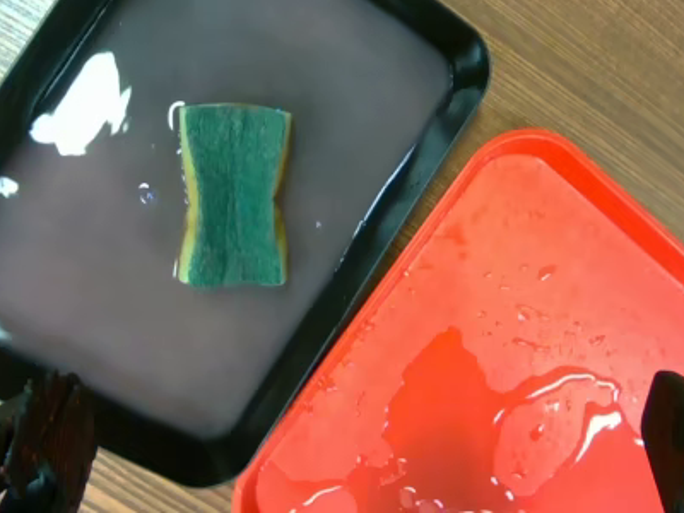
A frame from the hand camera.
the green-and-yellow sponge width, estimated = 1.7 inches
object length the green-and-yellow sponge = 3.5 inches
